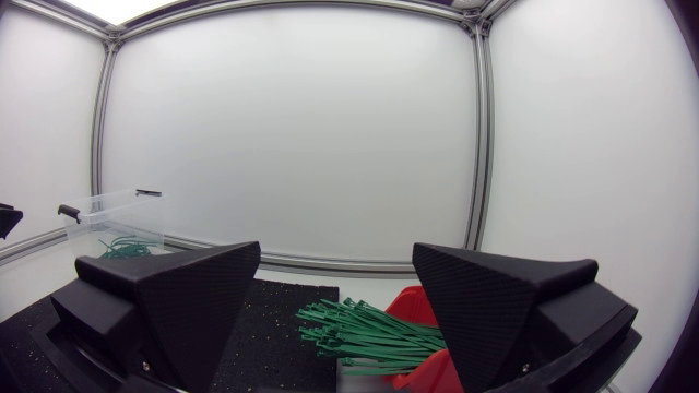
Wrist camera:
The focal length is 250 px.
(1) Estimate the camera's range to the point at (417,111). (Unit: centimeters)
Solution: about 61.5 cm
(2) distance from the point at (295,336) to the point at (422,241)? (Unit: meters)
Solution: about 0.435 m
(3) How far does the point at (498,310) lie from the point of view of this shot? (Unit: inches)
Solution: about 1.8 in
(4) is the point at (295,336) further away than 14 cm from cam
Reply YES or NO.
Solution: YES
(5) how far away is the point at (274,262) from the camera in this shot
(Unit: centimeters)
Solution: about 61.5 cm
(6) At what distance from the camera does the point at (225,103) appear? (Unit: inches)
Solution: about 24.4 in
